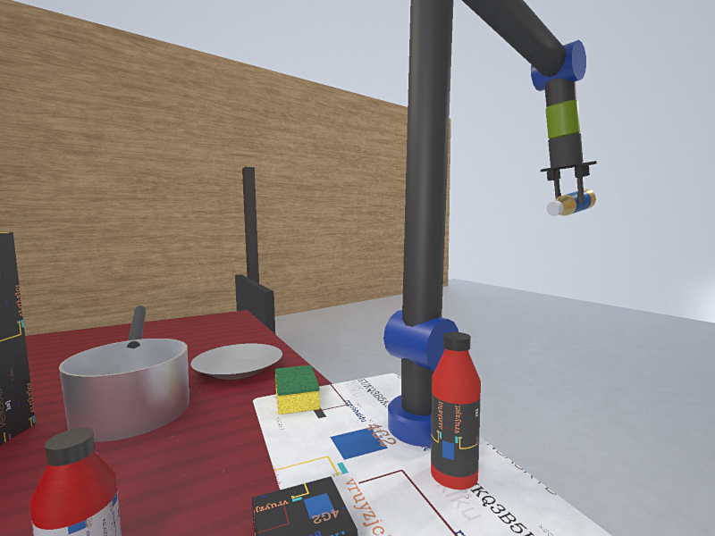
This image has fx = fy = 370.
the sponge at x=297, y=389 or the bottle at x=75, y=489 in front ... The bottle
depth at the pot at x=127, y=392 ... 52 centimetres
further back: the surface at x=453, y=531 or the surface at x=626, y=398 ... The surface at x=626, y=398
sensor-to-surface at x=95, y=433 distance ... 51 centimetres
